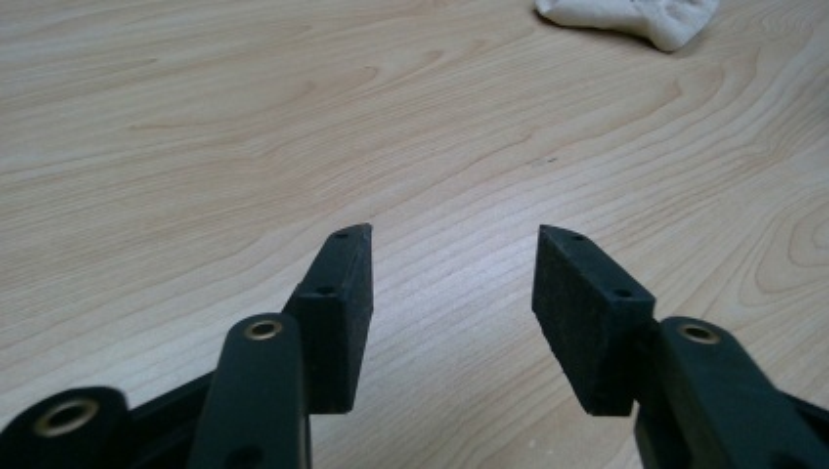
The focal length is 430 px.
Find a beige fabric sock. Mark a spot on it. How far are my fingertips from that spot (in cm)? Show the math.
Where the fingertips would meet: pixel (450, 262), depth ≈ 11.4 cm
Beige fabric sock: pixel (663, 20), depth ≈ 30.1 cm
Forward = object depth − fingertip depth = 30.1 − 11.4 = 18.7 cm
Right of the fingertips ≈ 16.9 cm
Down from the fingertips ≈ -16.1 cm
Straight-line distance = √(forward² + right² + down²) = √(18.7² + 16.9² + (-16.1)²) = 29.9 cm
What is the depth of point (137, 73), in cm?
24.2
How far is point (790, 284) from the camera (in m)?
0.195
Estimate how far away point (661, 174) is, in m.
0.232
